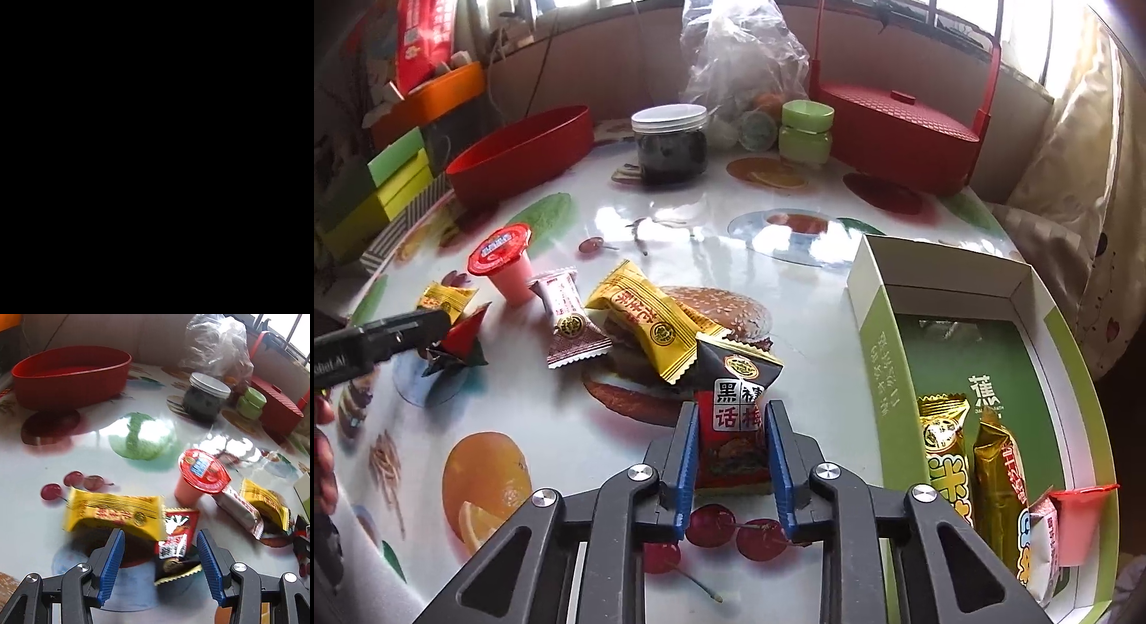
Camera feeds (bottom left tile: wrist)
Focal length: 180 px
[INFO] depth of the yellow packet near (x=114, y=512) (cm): 12.6
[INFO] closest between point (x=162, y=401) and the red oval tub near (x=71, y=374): red oval tub near (x=71, y=374)
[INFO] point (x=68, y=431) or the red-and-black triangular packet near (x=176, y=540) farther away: point (x=68, y=431)
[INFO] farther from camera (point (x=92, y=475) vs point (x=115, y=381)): point (x=115, y=381)
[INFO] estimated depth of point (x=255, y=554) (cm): 14.5
